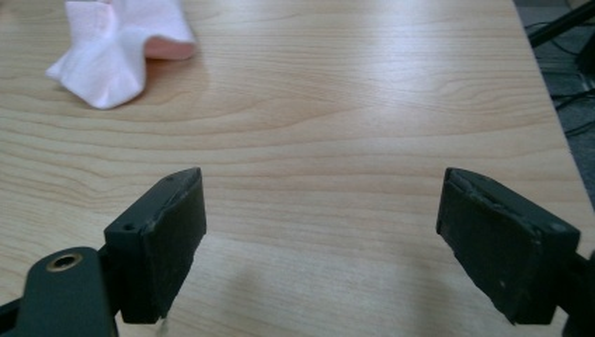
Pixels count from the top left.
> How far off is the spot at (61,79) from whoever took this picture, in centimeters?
19.1 cm.
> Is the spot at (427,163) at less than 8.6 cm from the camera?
No.
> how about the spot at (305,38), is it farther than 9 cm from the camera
Yes.
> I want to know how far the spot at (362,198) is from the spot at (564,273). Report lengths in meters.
0.073 m.
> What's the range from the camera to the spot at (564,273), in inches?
2.4 in.
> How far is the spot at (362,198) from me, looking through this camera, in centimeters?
12.9 cm.
